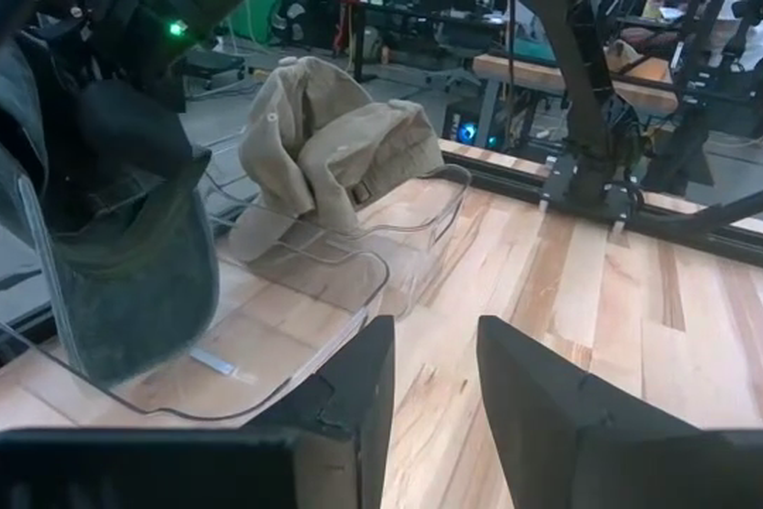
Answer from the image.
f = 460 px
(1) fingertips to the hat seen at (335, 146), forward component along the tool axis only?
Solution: Around 0.284 m to go.
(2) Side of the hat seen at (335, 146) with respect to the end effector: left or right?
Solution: The answer is left.
